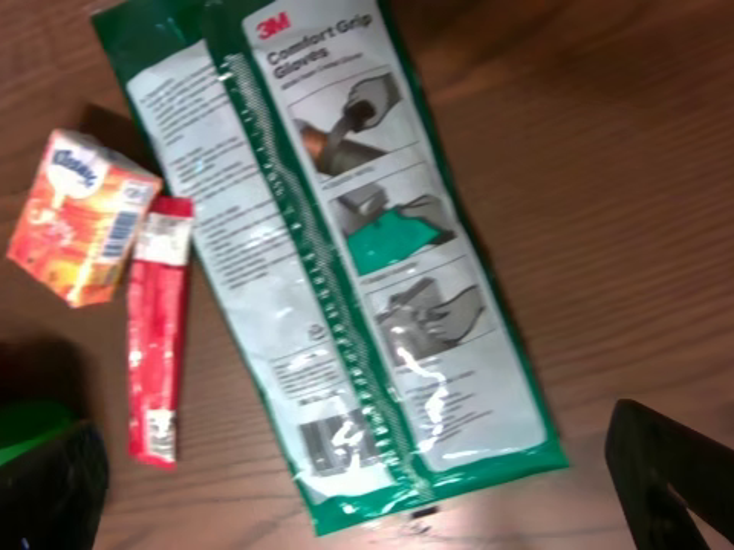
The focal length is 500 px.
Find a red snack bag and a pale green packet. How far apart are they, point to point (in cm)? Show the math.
Red snack bag: pixel (159, 268), depth ≈ 25.4 cm
Pale green packet: pixel (272, 86), depth ≈ 22.9 cm
Gap in the image plane ≈ 10.4 cm
Depth gap = 25.4 - 22.9 = 2.5 cm
Total distance = sqrt(gap in the image plane^2 + depth gap^2) = sqrt(10.4^2 + 2.5^2) = 10.7 cm
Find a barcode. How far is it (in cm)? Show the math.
Pixel: (340, 443)
Opposite edges: (309, 452), (371, 435)
Size in pixels = sqrt((371 - 309)^2 + (452 - 435)^2) = 64 px
Actual size ≈ 3.5 cm
Depth = focal length * actual size / size in pixels = 500 * 3.5 / 64 = 27.3 cm
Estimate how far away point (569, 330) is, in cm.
24.4
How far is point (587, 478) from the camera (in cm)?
25.5
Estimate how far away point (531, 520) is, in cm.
26.3
